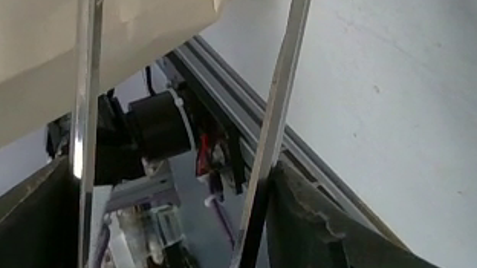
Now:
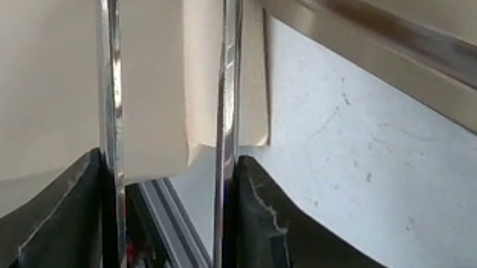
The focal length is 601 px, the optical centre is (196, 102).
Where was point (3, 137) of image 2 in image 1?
[16, 24]
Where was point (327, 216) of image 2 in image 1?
[366, 4]
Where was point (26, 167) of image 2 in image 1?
[49, 50]
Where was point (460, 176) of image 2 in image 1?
out of view
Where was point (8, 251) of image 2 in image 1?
on the gripper
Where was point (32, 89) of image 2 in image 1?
out of view
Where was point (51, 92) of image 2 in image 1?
out of view
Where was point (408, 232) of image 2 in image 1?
out of view
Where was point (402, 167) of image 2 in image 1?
out of view
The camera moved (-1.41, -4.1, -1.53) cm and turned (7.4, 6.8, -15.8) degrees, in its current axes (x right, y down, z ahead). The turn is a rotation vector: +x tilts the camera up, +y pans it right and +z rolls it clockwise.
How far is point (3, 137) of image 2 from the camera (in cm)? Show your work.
Match in image 1: (16, 24)
Lens distortion: small
Without the rotation = (16, 24) rotated by (-7.4, -6.8, 15.8) degrees = (-42, 42)
Parallax in y = 42 - 137 = -95 px
Pixels from centre = 42 - 102 = -60 px
Depth = (focal length * move down - pixels from centre * move ahead) / parallax = (601 * (-4.1) - (-60) * (-1.53)) / (-95) = (-2464.1 - 91.8) / (-95) = -2555.9 / (-95) = 26.9 cm
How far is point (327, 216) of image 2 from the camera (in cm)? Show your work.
Match in image 1: (366, 4)
Lens distortion: small
Without the rotation = (366, 4) rotated by (-7.4, -6.8, 15.8) degrees = (300, 122)
Parallax in y = 122 - 216 = -94 px
Pixels from centre = 122 - 102 = 20 px
Depth = (focal length * move down - pixels from centre * move ahead) / parallax = (601 * (-4.1) - 20 * (-1.53)) / (-94) = (-2464.1 - (-30.6)) / (-94) = -2433.5 / (-94) = 25.9 cm
